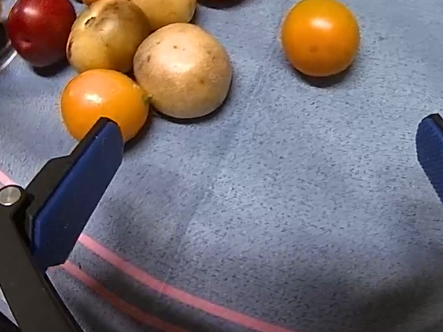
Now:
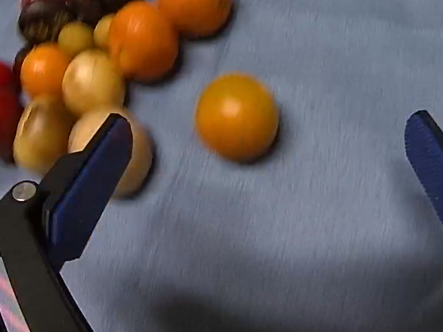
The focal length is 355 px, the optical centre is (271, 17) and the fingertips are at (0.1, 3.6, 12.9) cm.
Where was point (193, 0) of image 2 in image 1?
out of view
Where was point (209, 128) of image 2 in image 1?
[299, 37]
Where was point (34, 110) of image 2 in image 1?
[104, 8]
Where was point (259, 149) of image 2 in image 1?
[340, 65]
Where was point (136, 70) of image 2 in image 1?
out of view
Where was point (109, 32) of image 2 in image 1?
out of view
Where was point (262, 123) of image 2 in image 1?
[351, 38]
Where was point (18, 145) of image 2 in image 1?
[78, 45]
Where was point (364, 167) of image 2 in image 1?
[428, 94]
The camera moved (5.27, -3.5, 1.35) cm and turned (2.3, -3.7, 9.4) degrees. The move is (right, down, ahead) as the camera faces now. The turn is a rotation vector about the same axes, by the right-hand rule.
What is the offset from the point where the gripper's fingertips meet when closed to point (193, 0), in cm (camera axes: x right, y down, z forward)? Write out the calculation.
In image 1: out of view, so can't triangulate
Depth ≈ 19.7 cm
Right of the camera = (x - centre x) * depth / focal length = (193 - 271) * 19.7 / 355 = -4.3 cm
Down from the camera = (y - centre y) * depth / focal length = (0 - 17) * 19.7 / 355 = -0.9 cm
From the fingertips = (right, down, depth) - fingertips = (-4.3, -0.9, 19.7) - (0.1, 3.6, 12.9) = (-4.4, -4.5, 6.8) cm
Is that point where the fingertips would close? no
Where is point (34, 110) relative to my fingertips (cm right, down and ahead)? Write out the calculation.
In image 1: (104, 8)
Lens distortion: too large to triangulate
Depth ≈ 15.0 cm
Right of the camera ≈ -12.4 cm
Down from the camera ≈ 4.8 cm
From the fingertips = (right, down, depth) - fingertips = (-12.4, 4.8, 15.0) - (0.1, 3.6, 12.9) = (-12.5, 1.2, 2.1) cm
Is that point where the fingertips would close? no
